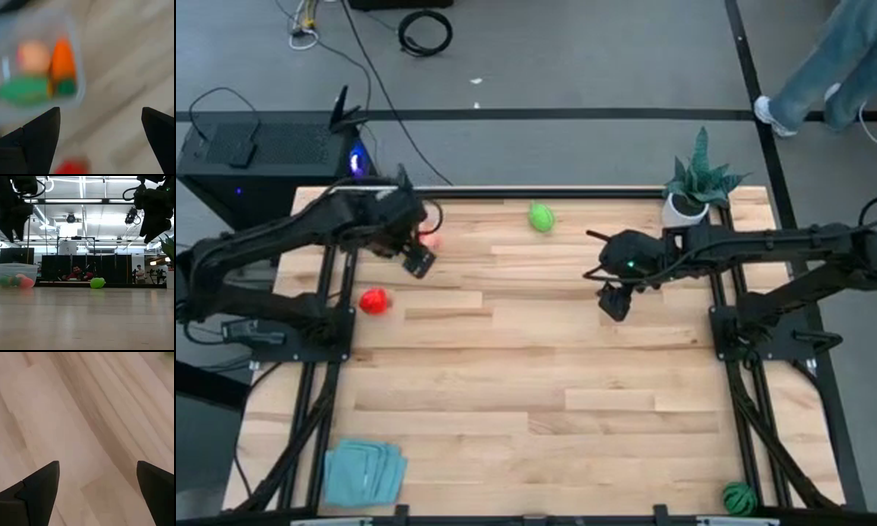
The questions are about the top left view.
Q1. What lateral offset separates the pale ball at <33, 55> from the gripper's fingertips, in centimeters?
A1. left: 9.1

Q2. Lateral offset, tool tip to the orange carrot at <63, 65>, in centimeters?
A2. left: 4.8

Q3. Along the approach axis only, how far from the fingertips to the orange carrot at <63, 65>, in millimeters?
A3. 137

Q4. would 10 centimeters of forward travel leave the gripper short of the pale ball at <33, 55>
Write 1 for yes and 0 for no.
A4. 1

